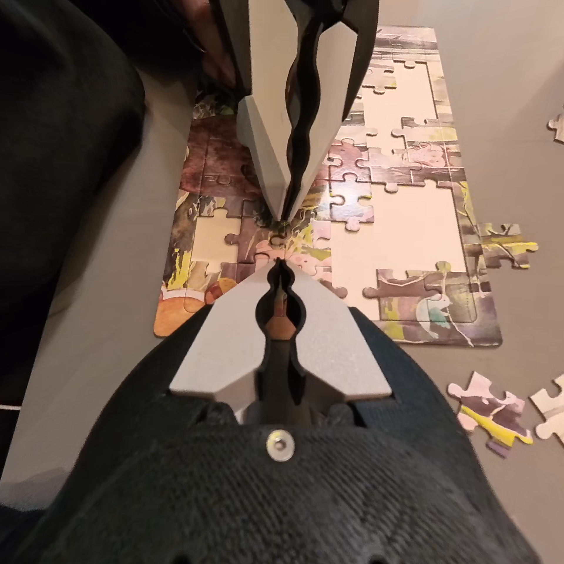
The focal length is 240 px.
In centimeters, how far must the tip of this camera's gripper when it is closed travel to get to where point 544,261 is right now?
18.5

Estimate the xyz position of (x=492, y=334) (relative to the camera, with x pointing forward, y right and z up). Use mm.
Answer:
(151, 134, -33)

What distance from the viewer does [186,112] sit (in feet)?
0.64

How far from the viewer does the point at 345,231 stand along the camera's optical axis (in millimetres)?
168

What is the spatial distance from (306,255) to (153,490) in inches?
5.39

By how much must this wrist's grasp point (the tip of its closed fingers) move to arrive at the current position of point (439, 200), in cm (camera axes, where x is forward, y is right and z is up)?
(2.6, 11.9, 4.7)

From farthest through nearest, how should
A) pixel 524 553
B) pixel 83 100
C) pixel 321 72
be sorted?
pixel 83 100
pixel 321 72
pixel 524 553

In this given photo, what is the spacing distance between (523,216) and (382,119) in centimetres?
13.2

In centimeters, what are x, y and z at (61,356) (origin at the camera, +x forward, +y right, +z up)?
(13.9, -12.9, -4.4)

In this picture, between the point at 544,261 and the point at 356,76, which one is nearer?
the point at 356,76

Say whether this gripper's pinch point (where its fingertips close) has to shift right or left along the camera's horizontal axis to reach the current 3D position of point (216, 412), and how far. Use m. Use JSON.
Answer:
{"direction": "left", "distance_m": 0.016}

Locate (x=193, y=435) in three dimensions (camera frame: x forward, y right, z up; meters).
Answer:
(0.051, -0.019, -0.033)

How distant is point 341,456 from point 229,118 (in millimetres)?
230

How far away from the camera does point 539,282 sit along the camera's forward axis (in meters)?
0.16

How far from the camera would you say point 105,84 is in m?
0.16

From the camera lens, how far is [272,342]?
14.5 centimetres

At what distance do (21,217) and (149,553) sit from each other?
169 mm

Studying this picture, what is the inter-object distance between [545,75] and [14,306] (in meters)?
0.47

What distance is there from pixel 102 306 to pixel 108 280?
0.66 inches

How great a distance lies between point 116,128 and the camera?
0.17 meters

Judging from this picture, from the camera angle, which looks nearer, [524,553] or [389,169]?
[524,553]

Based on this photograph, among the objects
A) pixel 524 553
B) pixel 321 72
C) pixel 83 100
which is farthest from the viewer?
pixel 83 100

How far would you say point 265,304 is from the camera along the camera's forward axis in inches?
3.99

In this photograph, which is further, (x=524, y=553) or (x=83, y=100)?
(x=83, y=100)

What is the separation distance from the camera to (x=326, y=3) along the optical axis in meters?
0.12

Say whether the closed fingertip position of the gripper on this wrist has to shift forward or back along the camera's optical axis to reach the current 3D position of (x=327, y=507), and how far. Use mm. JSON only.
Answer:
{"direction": "back", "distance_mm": 111}

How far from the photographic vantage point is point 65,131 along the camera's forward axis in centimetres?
14.2
